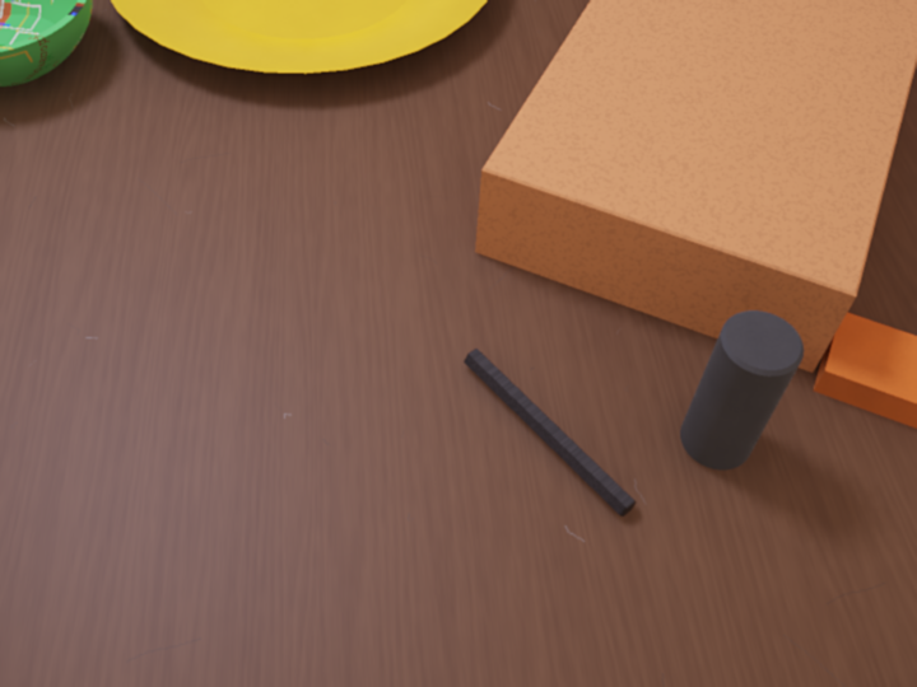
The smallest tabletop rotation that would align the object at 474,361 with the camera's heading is 43°.
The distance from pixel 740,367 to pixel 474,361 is 0.093 m.
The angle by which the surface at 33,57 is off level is 73°.
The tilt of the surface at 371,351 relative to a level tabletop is 0°.
